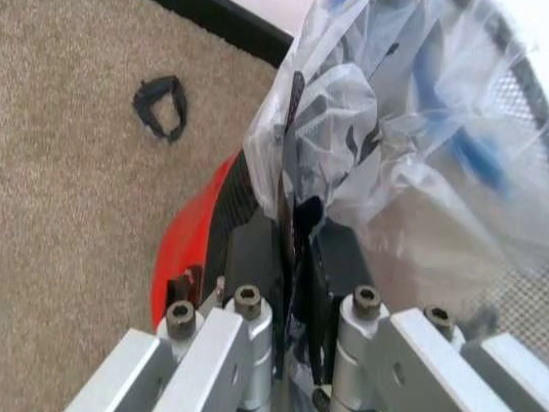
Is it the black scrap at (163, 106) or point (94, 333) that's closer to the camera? Point (94, 333).
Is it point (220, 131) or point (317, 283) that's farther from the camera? Point (220, 131).
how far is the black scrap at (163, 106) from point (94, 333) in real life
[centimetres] ~21.2 cm.
